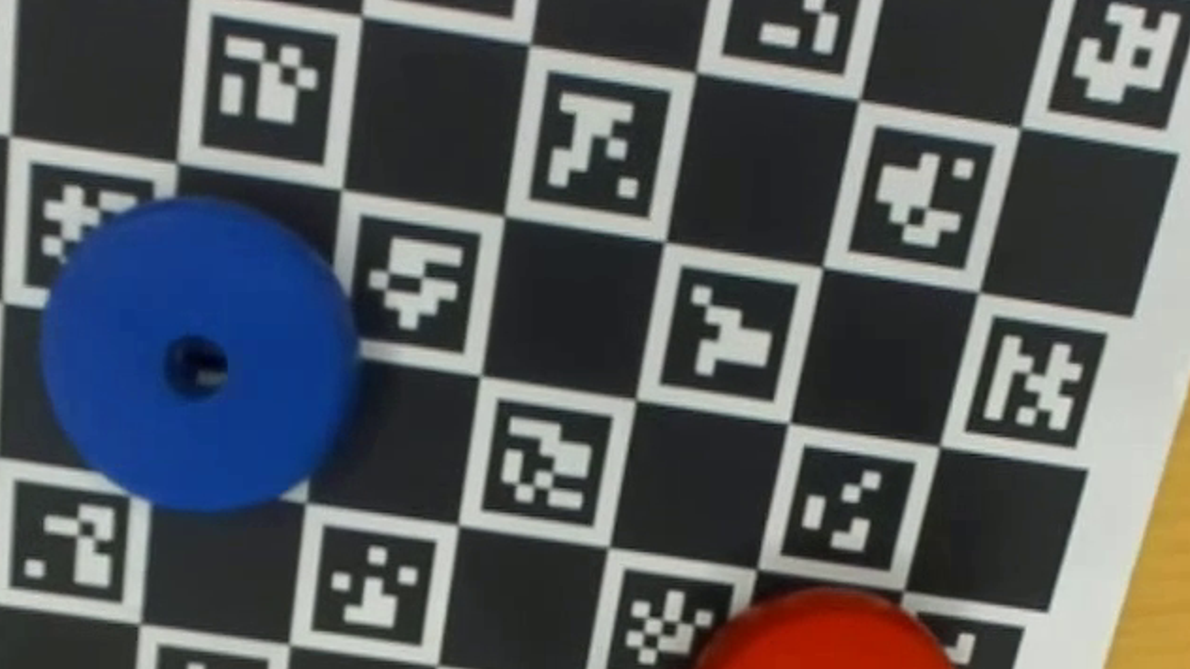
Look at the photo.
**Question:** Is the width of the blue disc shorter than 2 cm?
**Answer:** no

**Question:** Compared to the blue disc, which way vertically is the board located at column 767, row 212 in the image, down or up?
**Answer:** up

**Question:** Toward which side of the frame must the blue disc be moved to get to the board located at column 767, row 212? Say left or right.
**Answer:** right

